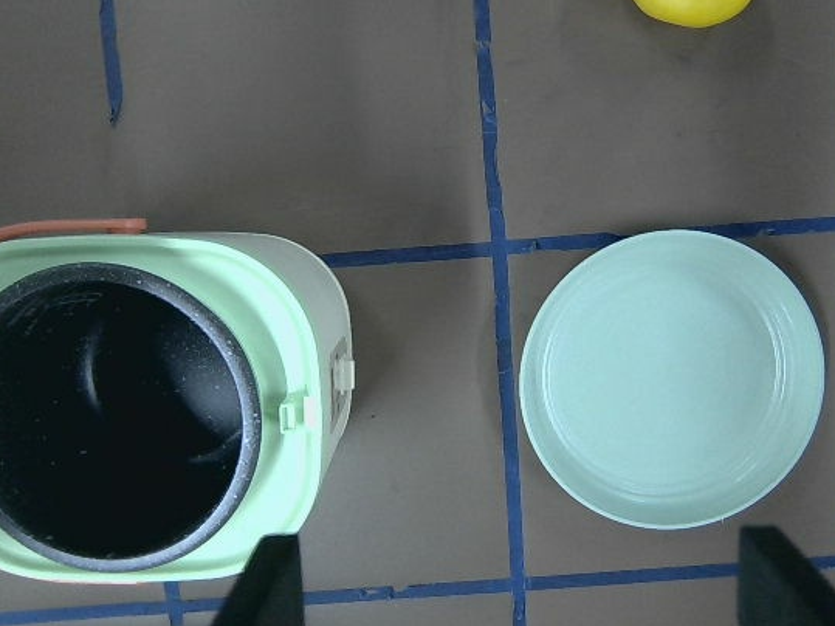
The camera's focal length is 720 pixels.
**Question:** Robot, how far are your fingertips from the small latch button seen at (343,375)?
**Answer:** 0.260 m.

